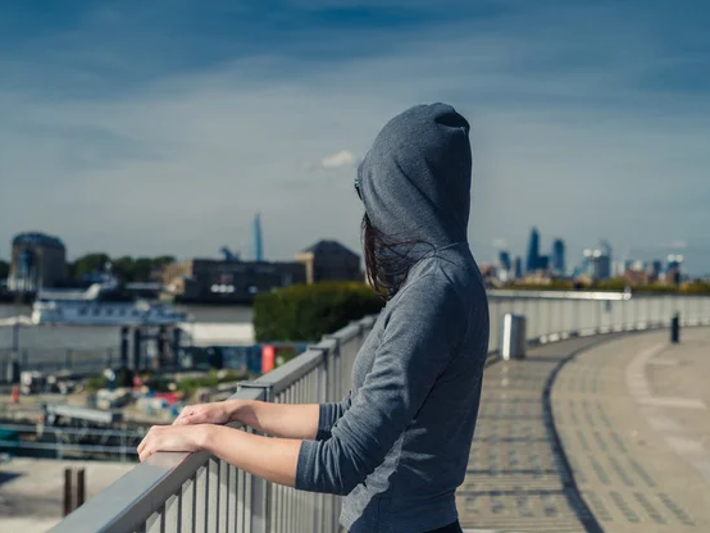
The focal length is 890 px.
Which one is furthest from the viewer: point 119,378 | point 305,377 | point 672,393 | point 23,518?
point 119,378

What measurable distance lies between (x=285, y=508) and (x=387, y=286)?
69.4 inches

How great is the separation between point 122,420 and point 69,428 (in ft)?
11.8

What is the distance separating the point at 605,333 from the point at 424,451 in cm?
2449

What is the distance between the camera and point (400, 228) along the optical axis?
210 cm

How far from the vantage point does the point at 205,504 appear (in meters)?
2.34

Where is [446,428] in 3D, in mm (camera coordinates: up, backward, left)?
(-371, -2033, -210)

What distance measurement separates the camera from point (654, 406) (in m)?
11.4

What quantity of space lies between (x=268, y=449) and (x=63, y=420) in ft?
137

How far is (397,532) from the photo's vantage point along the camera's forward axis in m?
2.07

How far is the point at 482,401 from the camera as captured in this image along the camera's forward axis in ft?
36.0

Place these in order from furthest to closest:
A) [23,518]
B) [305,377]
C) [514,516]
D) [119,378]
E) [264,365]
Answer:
[119,378] → [23,518] → [264,365] → [514,516] → [305,377]

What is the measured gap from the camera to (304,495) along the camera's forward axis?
13.7 ft

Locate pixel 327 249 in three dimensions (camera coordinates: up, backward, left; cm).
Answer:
(102, -5260, 163)

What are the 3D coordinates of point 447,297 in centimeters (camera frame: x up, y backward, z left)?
(-7, -191, -20)

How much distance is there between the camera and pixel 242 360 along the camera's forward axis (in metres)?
43.3

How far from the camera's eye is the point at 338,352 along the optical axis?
5423 millimetres

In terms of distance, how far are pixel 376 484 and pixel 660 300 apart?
30.5 metres

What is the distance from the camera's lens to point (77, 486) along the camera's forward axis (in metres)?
26.3

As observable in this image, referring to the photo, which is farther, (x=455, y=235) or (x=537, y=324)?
(x=537, y=324)

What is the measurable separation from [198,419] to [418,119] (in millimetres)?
989

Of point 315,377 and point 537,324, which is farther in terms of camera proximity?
point 537,324
